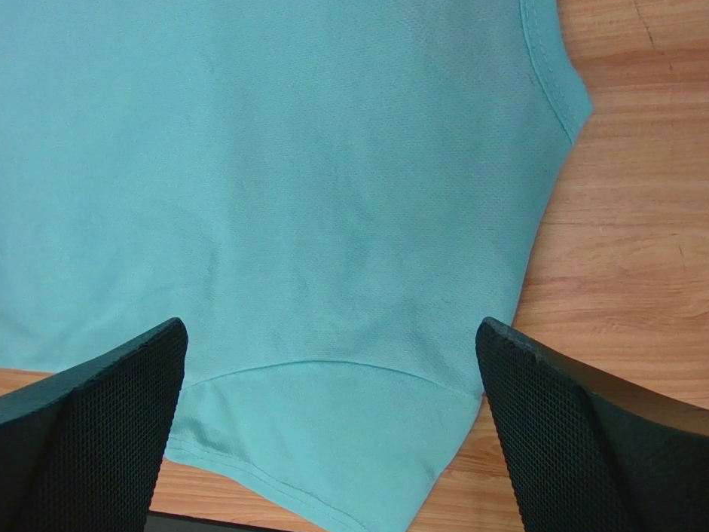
Question: Camera-to-point at x=614, y=32 range?
Answer: Approx. 19.2 centimeters

Question: how far away is the point at x=259, y=382 from the camera in this shot
Answer: Approx. 28.1 centimeters

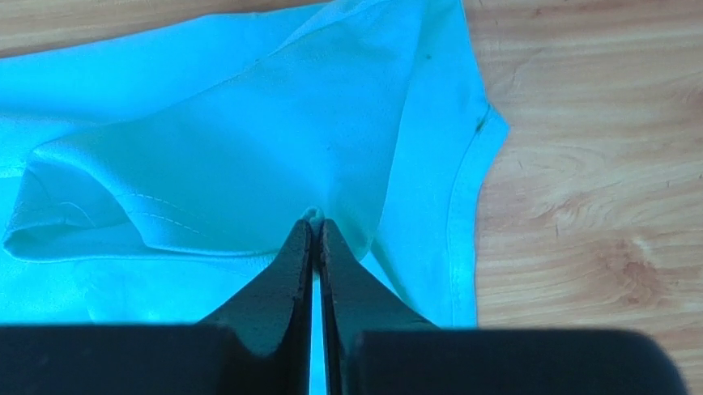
Question: Camera-to-point at x=586, y=101 range?
Answer: Approx. 26.8 centimeters

Question: how far away is the point at x=668, y=19 from the camera in this shot
Answer: Approx. 25.6 centimeters

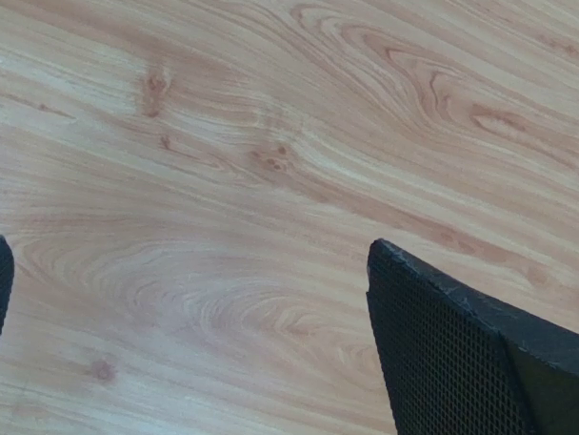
Question: Camera-to-point at x=337, y=134 range?
Answer: Approx. 42.5 centimeters

Question: how far away is the point at x=544, y=361 from the camera in this shot
Answer: Approx. 8.7 centimeters

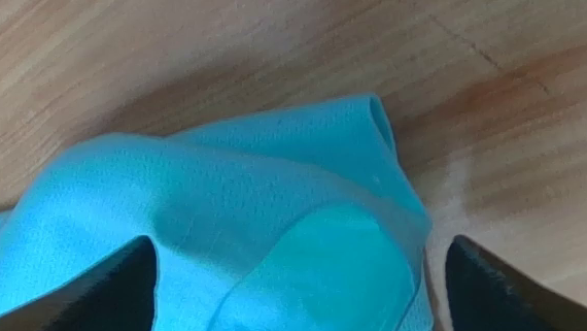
Question: Camera-to-point at x=324, y=186 range?
Answer: Approx. 14.7 centimeters

Question: how far away is the point at x=510, y=199 from the camera in this shot
Answer: Approx. 15.3 centimeters

